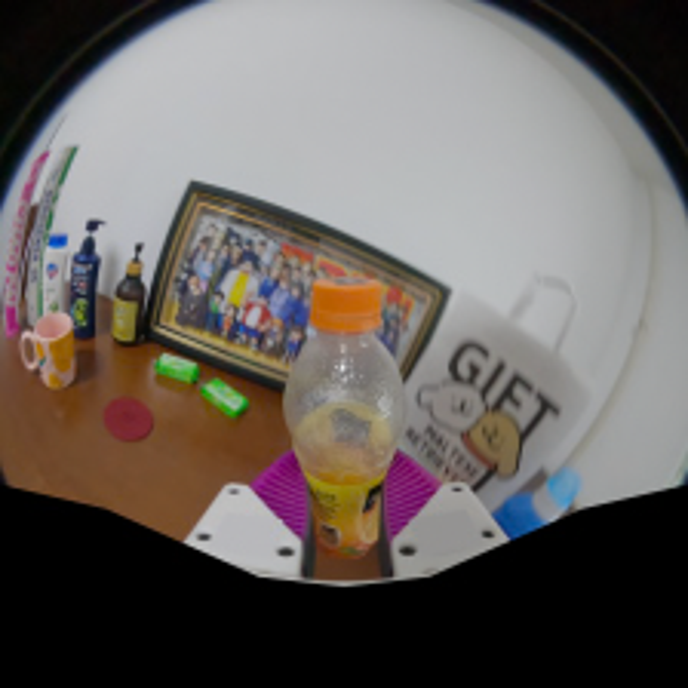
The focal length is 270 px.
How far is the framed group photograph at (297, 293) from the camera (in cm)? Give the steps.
Actual size ≈ 33.5 cm
Edges: (264, 381), (323, 225)
Size in the image = sqrt((323 - 264)^2 + (381 - 225)^2) = 167 px
Depth = focal length * actual size / size in the image = 270 * 33.5 / 167 = 54.2 cm
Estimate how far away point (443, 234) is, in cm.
58.5
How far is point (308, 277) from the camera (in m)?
0.524
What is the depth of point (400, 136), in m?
0.482
